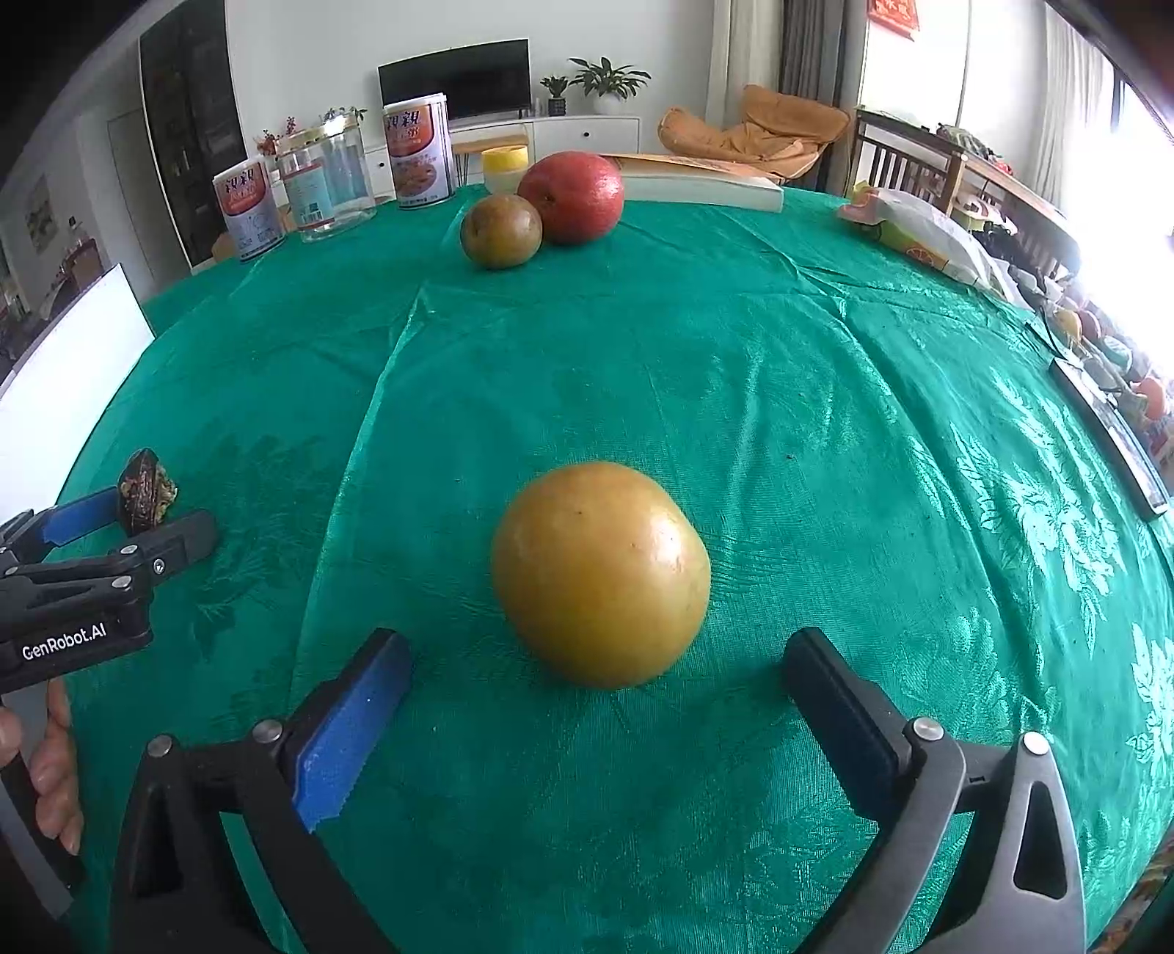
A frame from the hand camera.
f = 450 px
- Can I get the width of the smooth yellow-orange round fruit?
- 1.6 inches.
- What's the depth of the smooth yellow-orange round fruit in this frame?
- 3.0 inches.
